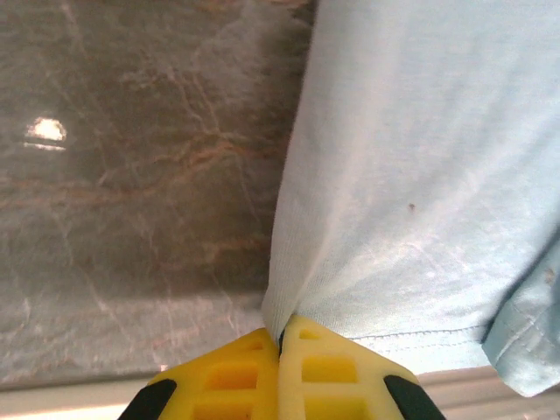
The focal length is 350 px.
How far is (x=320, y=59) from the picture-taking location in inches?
2.96

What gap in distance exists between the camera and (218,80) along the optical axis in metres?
0.073

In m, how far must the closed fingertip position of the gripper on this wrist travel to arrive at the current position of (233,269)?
0.024

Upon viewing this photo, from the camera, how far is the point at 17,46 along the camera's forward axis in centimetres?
6.1

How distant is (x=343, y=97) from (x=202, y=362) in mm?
66

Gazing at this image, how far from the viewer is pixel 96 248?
3.46 inches

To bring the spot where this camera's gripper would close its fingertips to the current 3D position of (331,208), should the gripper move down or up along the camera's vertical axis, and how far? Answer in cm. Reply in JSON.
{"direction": "up", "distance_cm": 3.5}

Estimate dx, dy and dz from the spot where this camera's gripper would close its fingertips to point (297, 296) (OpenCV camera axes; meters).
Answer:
(0.005, -0.010, 0.007)

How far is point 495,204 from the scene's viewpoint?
4.38 inches

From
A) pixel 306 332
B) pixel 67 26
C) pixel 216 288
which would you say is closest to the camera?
pixel 67 26

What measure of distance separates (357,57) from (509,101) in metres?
0.049

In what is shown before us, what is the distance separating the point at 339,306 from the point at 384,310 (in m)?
0.021

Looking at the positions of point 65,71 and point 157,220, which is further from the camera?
point 157,220

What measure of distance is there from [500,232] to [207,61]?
112mm

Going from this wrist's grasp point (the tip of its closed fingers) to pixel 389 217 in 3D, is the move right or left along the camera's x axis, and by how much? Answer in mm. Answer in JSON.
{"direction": "right", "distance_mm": 33}

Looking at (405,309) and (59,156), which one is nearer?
(59,156)

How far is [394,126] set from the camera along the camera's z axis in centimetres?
8.8

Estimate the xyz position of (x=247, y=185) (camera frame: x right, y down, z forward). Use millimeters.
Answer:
(-7, -6, 89)

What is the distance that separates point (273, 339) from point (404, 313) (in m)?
0.069

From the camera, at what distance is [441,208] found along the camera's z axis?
4.16 inches

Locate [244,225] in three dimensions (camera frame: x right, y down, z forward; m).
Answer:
(-0.009, 0.004, 0.096)

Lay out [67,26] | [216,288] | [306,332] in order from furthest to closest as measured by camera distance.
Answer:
[216,288], [306,332], [67,26]

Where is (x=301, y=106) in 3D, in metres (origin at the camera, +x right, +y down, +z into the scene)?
(0.006, -0.025, 0.081)

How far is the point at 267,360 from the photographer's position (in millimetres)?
71

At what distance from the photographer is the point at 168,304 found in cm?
10.5

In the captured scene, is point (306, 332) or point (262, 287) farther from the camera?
point (262, 287)

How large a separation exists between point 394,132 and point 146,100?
0.060 meters
